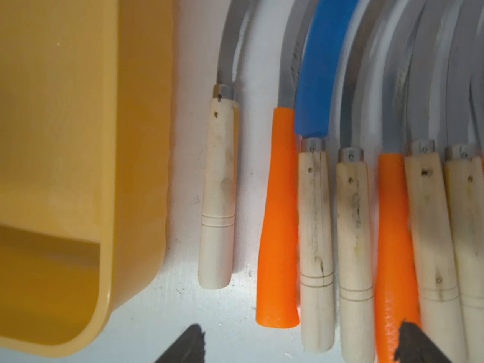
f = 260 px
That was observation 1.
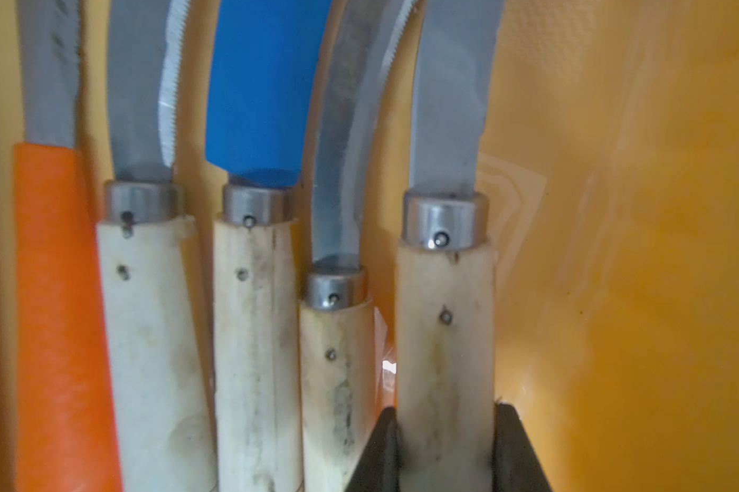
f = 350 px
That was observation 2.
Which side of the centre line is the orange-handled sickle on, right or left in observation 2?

left

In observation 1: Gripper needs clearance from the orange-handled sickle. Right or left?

left

